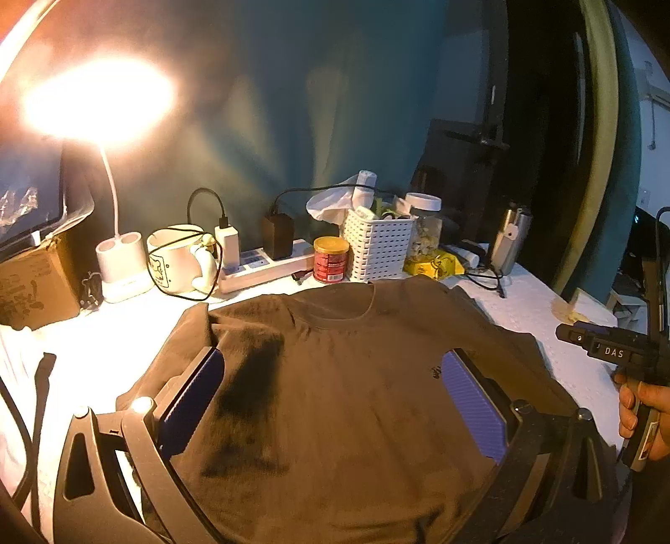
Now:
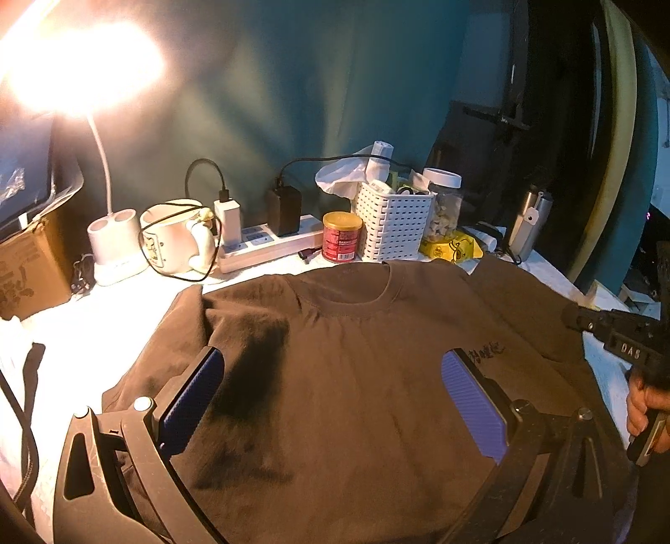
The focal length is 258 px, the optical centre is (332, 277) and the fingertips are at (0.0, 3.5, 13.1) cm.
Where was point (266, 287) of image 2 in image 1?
[263, 305]
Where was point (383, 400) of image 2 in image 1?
[368, 403]
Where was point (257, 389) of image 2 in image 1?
[257, 391]
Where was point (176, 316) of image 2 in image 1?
[185, 329]
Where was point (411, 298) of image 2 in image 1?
[393, 313]
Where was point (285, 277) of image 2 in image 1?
[280, 296]
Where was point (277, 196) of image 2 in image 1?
[271, 223]
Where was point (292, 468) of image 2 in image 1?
[288, 459]
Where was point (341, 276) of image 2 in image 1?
[329, 295]
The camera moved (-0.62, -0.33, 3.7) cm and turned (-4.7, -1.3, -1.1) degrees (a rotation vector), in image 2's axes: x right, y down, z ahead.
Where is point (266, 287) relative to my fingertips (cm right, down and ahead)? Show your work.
Same point in image 1: (263, 305)
Lens distortion: small
Without the rotation = (263, 305) rotated by (4.7, 1.3, 1.1) degrees = (269, 282)
Disparity in y = 282 - 287 = -5 px, too small to triangulate
Depth ~ 27.6 cm
Right of the camera ~ -7.3 cm
Down from the camera ~ 1.1 cm
Offset = (right, down, depth) - fingertips = (-7.3, 1.1, 27.6) - (0.0, 3.5, 13.1) = (-7.3, -2.4, 14.5) cm
Would closing now pinch that exact spot? no
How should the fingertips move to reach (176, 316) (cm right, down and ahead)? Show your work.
Same point in image 1: (185, 329)
Lens distortion: large, but it mostly cancels out here
Without the rotation = (185, 329) rotated by (4.7, 1.3, 1.1) degrees = (194, 304)
Disparity in x = 194 - 176 = 18 px
Pixels from centre = 194 - 332 = -138 px
Depth = (focal length * move right - pixels from centre * move ahead) / disparity = (258 * (-0.62) - (-138) * 3.7) / 18 = (-159.96 - (-510.6)) / 18 = 350.64 / 18 = 19.5 cm
Right of the camera ~ -13.7 cm
Down from the camera ~ 3.5 cm
Offset = (right, down, depth) - fingertips = (-13.7, 3.5, 19.5) - (0.0, 3.5, 13.1) = (-13.7, 0.0, 6.4) cm
Would closing now pinch that exact spot? no
